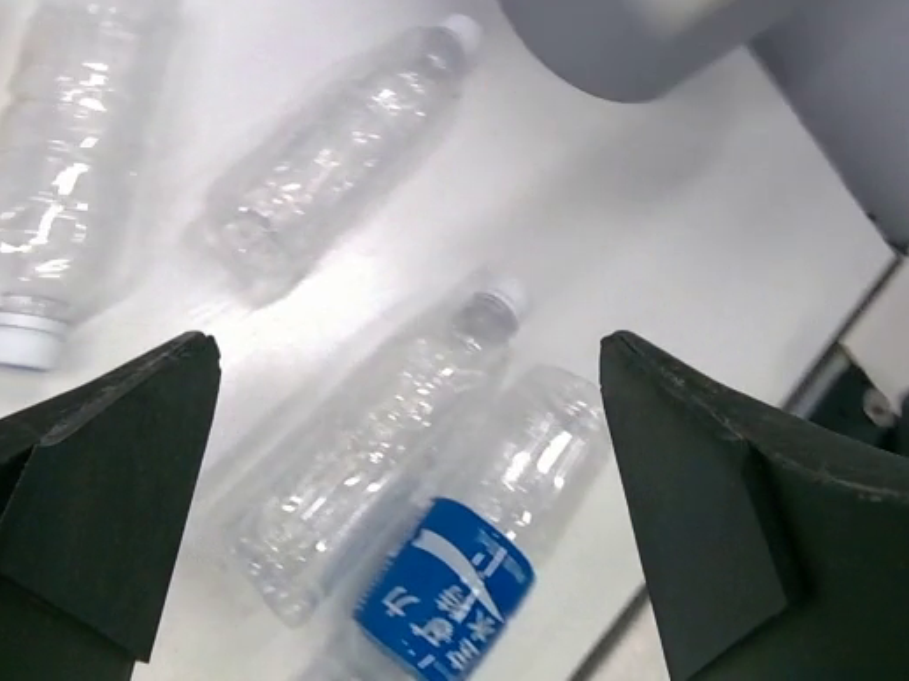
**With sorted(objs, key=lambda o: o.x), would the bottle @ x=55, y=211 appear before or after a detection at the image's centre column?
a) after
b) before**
b

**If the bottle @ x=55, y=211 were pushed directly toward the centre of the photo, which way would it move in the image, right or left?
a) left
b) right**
b

